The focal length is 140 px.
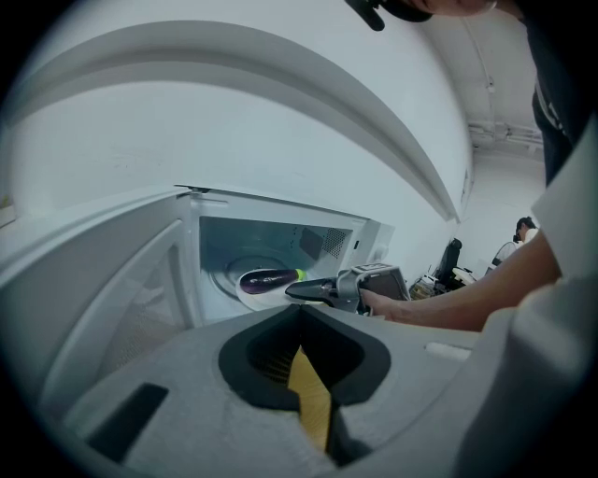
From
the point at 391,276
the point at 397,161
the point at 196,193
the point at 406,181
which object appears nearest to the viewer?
the point at 196,193

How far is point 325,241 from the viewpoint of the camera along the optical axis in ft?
1.239

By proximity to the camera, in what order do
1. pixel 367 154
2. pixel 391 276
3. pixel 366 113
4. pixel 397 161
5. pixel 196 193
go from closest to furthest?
1. pixel 196 193
2. pixel 391 276
3. pixel 366 113
4. pixel 367 154
5. pixel 397 161

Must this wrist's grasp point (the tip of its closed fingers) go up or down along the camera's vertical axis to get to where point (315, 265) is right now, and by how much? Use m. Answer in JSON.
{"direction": "down", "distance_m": 0.033}

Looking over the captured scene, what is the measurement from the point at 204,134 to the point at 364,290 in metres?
0.604

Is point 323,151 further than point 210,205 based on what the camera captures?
Yes

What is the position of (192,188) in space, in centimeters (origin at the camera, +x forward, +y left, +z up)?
(12.7, 11.6, 5.2)

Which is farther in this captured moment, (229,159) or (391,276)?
(229,159)

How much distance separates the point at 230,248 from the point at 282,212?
0.317 meters

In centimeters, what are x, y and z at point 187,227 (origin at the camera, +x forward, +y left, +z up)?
(12.3, 11.6, 0.9)

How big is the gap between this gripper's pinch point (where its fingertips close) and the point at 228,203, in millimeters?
140

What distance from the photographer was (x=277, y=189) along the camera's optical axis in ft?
1.717

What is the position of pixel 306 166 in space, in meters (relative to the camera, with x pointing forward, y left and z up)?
(0.537, -0.028, 0.283)

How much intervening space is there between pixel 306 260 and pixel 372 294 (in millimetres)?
285

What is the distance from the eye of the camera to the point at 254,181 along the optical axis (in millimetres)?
480

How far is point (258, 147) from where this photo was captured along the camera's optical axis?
1.448 ft

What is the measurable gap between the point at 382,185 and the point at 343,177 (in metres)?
0.314

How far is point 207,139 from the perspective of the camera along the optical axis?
0.365 m

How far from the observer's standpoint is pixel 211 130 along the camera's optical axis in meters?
0.357

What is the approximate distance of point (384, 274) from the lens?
0.194 metres

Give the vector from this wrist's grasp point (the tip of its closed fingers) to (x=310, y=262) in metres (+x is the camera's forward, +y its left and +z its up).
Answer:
(0.317, -0.025, -0.028)

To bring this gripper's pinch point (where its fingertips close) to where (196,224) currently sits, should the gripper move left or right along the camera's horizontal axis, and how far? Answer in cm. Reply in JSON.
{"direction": "left", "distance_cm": 13.0}

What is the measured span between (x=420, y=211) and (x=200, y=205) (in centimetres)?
154.7

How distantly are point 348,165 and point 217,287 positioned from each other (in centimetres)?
69.2

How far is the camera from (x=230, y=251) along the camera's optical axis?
419 millimetres

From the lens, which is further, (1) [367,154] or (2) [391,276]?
(1) [367,154]

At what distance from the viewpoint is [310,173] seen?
0.553 metres
